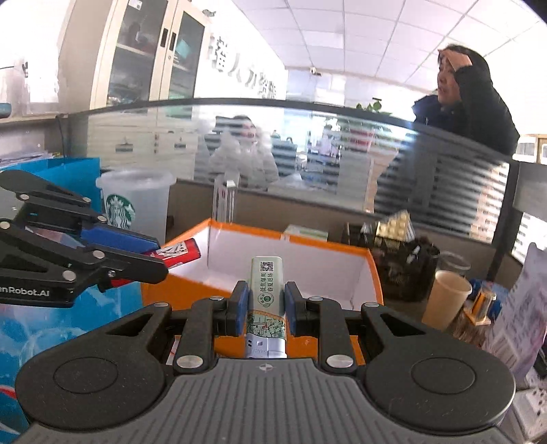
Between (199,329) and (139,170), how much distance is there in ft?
1.718

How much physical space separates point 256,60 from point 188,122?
3.131 m

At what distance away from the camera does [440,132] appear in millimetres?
418

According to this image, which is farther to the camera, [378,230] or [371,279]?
[378,230]

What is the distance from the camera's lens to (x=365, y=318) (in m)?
0.084

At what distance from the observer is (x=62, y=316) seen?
0.280 meters

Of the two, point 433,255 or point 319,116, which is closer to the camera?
point 433,255

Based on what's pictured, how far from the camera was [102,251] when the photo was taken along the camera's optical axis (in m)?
0.120

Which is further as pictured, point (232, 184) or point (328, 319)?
point (232, 184)

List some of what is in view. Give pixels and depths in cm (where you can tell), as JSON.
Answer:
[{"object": "red lighter", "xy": [178, 254], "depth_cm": 16.4}, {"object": "black mesh holder", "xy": [403, 263]}, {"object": "pale green lighter", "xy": [266, 301], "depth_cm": 12.8}]

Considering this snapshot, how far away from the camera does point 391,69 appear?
126.76 inches

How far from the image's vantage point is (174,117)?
60.8 cm

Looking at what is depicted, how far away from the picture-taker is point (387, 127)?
46.2cm

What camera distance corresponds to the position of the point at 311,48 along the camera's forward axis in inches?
124.87

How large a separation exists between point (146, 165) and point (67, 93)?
0.616m

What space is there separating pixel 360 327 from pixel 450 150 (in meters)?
0.541

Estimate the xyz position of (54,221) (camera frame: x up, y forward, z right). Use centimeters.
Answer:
(0.4, 12.7, -13.8)

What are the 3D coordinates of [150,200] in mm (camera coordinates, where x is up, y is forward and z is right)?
(47, 420, -201)
